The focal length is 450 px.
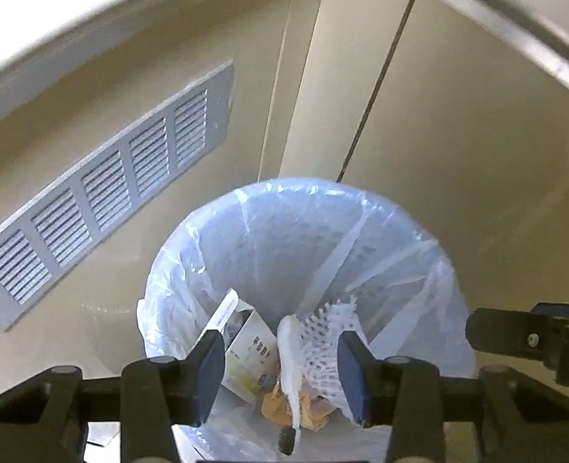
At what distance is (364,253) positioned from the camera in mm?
398

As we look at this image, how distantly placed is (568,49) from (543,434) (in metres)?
0.258

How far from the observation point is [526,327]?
0.150 m

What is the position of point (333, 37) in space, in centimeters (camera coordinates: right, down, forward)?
(4.1, -16.1, 34.7)

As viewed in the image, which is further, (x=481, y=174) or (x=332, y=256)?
(x=332, y=256)

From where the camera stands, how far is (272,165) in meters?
0.485

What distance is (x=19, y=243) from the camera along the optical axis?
0.212 m

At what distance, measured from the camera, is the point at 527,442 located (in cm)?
6.1

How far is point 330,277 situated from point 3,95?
0.340 metres

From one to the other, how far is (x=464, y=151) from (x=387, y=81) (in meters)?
0.085

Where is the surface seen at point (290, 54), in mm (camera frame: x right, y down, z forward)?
(5, -146, 349)

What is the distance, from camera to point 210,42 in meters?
0.249

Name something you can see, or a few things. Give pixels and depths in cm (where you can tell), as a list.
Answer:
- grey louvred vent (102, 205): 26.4 cm
- white strip (289, 350)
- lined bin (235, 235): 36.6 cm
- white foam net sleeve (325, 338)
- printed paper carton (250, 350)

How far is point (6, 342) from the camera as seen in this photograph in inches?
9.79

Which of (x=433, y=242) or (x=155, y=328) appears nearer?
(x=155, y=328)

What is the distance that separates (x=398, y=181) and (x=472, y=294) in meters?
0.148

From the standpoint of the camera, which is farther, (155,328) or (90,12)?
(155,328)

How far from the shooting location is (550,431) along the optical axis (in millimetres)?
62
